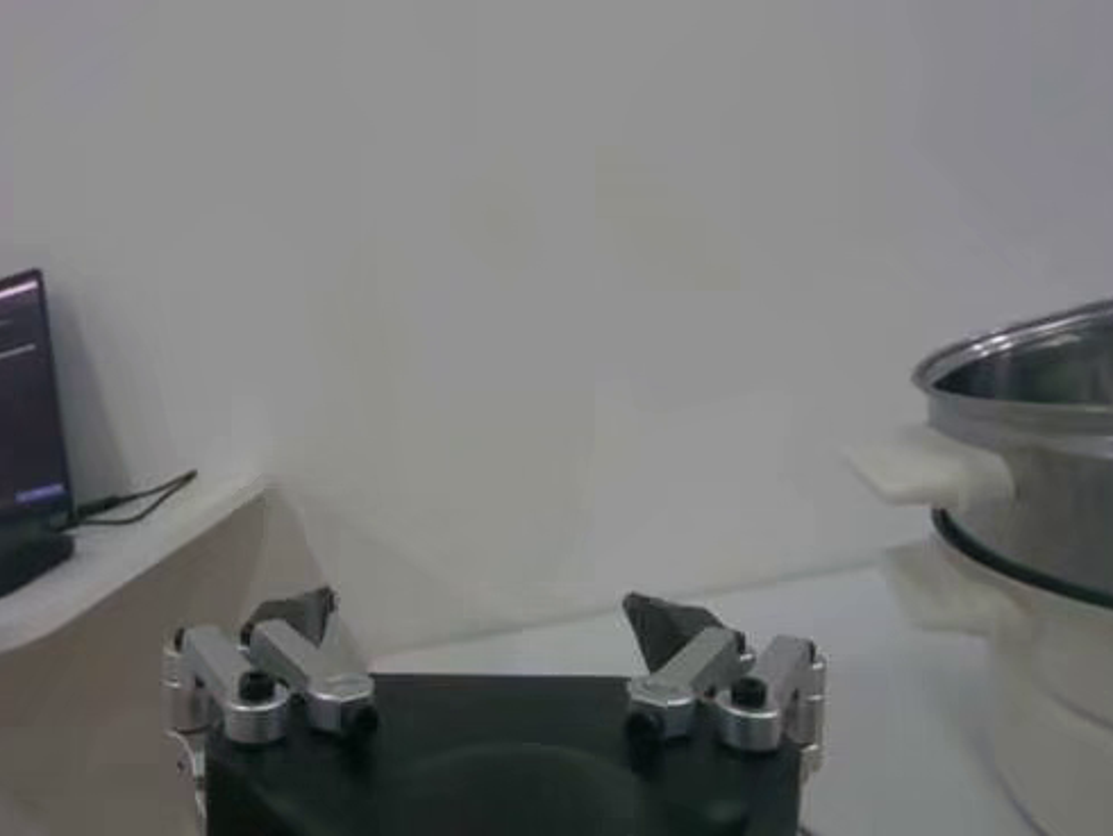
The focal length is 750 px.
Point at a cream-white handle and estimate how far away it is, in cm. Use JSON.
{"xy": [921, 469], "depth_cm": 31.1}
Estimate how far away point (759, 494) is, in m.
0.676
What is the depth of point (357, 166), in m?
0.703
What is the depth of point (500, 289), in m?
0.694
